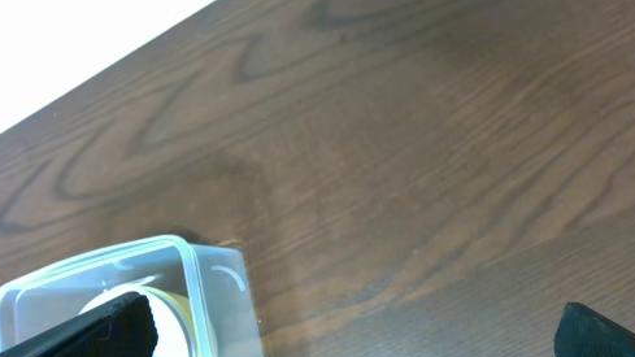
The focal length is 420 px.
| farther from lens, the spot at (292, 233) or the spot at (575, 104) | the spot at (292, 233) |
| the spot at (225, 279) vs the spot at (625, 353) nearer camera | the spot at (625, 353) |
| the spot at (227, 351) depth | 32 centimeters |
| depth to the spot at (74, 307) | 38 centimeters |
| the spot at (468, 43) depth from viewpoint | 35 centimeters |
